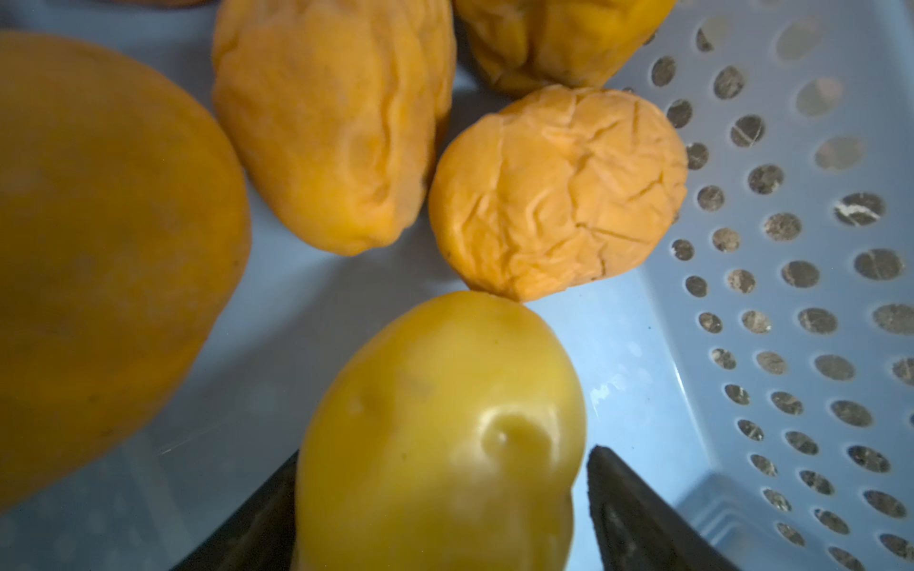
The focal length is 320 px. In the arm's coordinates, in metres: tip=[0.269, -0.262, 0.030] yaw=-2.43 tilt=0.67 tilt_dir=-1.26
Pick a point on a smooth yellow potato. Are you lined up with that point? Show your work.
Smooth yellow potato: at (435, 395)
Where the gripper would land, going straight down: (453, 465)
Offset right in the image ~ -0.014 m
Offset up in the image ~ 0.025 m
Image right, in the arm's axes = (cos(yaw), sin(yaw)) = (cos(-2.43), sin(-2.43)) = (-0.757, -0.653)
Image up, in the arm's axes = (-sin(yaw), cos(yaw)) = (0.653, -0.757)
Move = offset right * image right + offset up * image up = -0.014 * (-0.757, -0.653) + 0.025 * (0.653, -0.757) = (0.027, -0.010) m
Goal = tip + move = (0.269, -0.262) + (0.027, -0.010) = (0.296, -0.272) m
Distance to move = sqrt(0.027**2 + (-0.010)**2) = 0.029 m
Lined up (within 0.02 m)? 0.029 >= 0.02, so no
